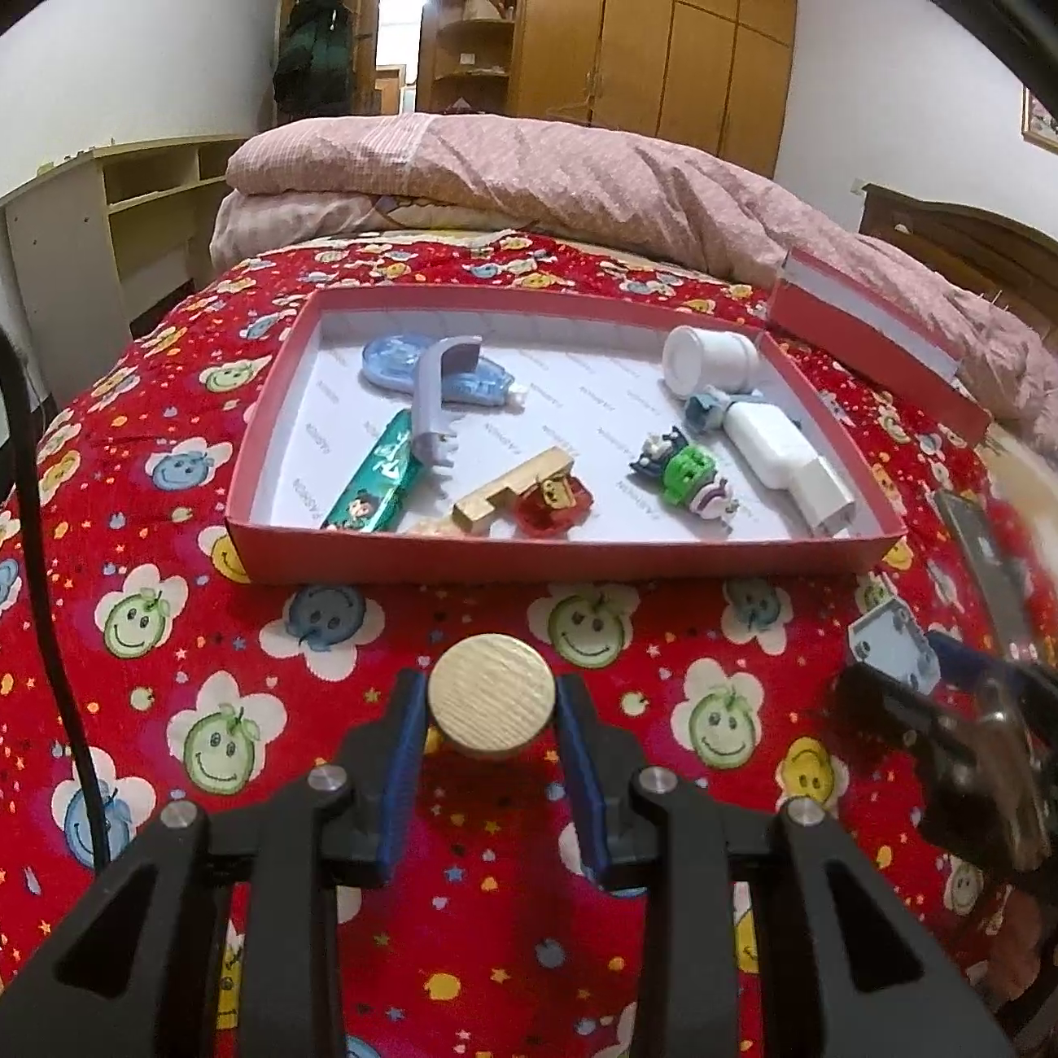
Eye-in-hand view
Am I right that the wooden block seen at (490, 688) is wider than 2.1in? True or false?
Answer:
False
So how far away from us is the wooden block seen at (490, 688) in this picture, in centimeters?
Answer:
About 11.6cm from the camera.
